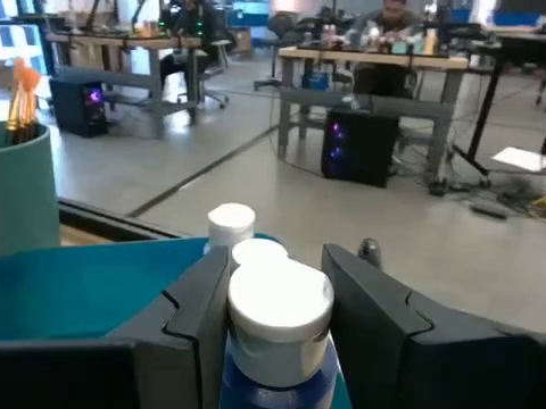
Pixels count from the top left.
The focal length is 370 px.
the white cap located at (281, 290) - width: 0.025m
